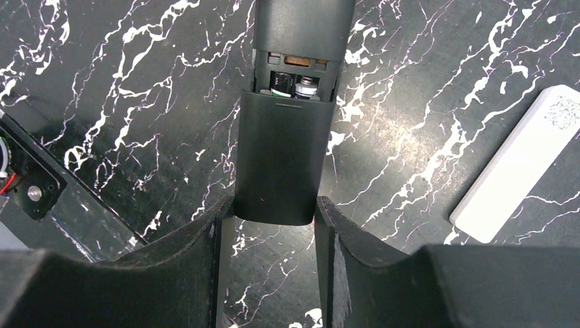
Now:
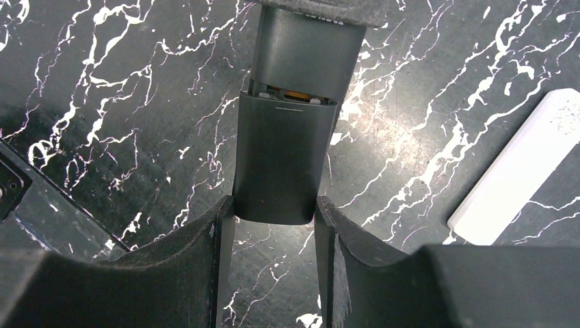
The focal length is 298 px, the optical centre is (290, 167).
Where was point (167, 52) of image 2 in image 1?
[185, 65]
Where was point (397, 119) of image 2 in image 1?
[396, 119]
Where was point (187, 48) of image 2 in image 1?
[203, 60]
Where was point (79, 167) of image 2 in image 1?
[107, 170]
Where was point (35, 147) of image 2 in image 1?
[71, 152]
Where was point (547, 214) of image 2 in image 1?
[550, 209]
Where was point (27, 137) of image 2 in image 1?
[64, 143]
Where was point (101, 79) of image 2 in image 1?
[128, 90]
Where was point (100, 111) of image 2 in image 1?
[126, 119]
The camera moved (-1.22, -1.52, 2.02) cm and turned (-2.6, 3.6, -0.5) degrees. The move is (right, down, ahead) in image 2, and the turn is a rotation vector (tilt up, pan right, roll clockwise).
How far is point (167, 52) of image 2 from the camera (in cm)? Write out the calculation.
In image 1: (185, 65)
Lens distortion: small
Without the rotation = (185, 65) rotated by (2.6, -3.6, 0.5) degrees = (162, 46)
Parallax in y = 46 − 52 = -6 px, too small to triangulate
Depth by eye ≈ 29.6 cm
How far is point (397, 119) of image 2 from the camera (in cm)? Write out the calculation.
In image 1: (396, 119)
Lens distortion: small
Without the rotation = (396, 119) rotated by (2.6, -3.6, 0.5) degrees = (377, 107)
Parallax in x = 377 − 397 = -20 px
Pixels from centre = 377 − 290 = 87 px
Depth = (focal length × move right − pixels from centre × move ahead) / parallax = (298 × (-1.22) − 87 × 2.02) / (-20) = (-363.56 − 175.74) / (-20) = -539.3 / (-20) = 27.0 cm
